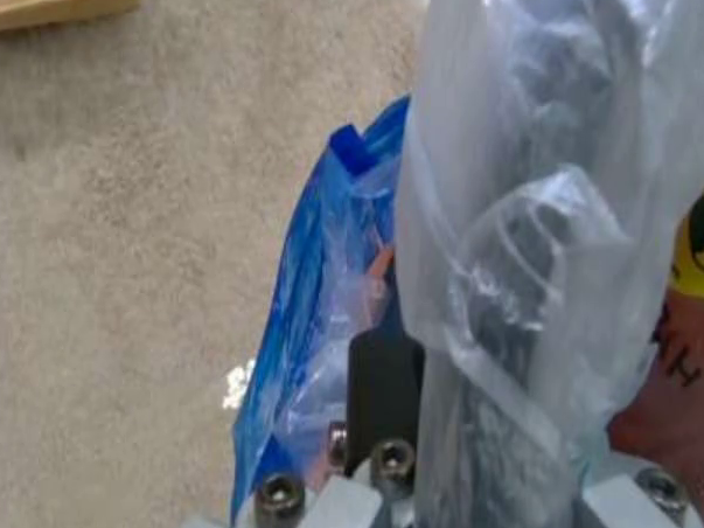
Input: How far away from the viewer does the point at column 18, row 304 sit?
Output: The depth is 42.9 centimeters.
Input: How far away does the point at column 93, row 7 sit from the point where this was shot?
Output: It's roughly 48.4 centimeters from the lens.
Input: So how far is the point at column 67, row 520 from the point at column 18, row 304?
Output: Estimated: 12.5 centimeters.
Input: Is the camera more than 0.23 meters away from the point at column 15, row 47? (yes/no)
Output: yes
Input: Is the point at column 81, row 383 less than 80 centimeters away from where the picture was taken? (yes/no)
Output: yes
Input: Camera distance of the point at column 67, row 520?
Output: Close to 40.3 centimeters.
